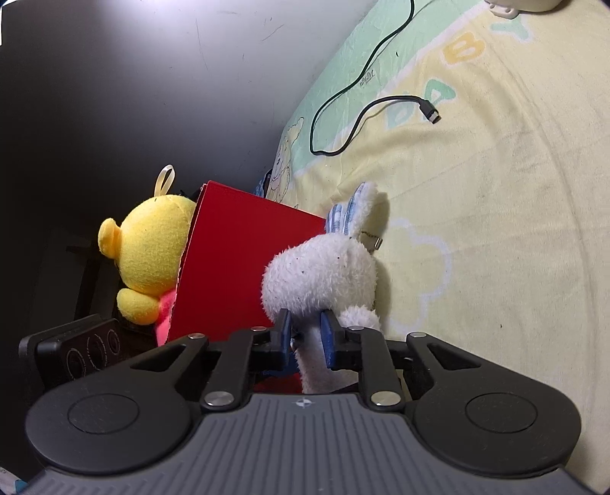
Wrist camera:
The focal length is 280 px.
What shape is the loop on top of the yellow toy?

It is a narrow, elongated loop.

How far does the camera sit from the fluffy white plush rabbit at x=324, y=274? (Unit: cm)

14.2

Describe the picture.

A gripper reaches toward a fluffy white plush toy beside a red box, with a yellow plush toy behind the box and a black cable lying on a pale yellow printed sheet.

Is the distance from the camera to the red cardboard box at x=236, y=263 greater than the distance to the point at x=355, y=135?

No

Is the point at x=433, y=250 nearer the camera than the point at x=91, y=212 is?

Yes

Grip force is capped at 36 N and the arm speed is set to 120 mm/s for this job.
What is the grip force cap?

The grip force is capped at 36 N.

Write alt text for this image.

A black gripper closes in on a white plush toy next to a red box on a printed sheet.

